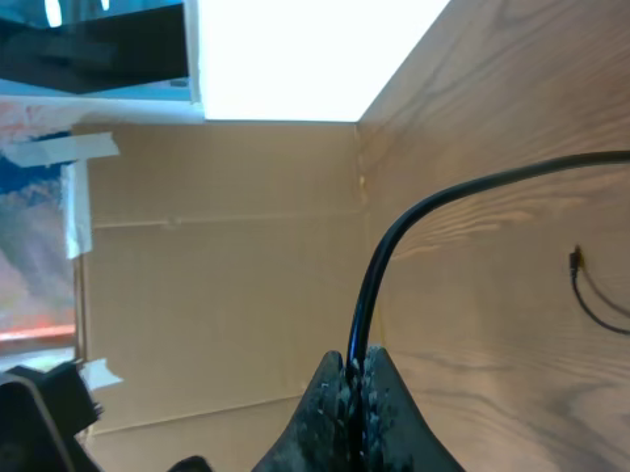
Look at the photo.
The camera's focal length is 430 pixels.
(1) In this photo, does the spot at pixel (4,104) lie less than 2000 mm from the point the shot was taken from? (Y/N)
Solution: Y
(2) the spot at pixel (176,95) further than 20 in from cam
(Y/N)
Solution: Y
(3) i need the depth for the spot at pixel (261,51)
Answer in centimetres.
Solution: Approx. 73.5 cm
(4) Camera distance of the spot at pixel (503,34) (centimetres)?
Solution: Approx. 50.5 cm
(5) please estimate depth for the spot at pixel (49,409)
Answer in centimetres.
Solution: Approx. 13.7 cm
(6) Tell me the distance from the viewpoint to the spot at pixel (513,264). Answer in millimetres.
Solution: Approx. 515 mm
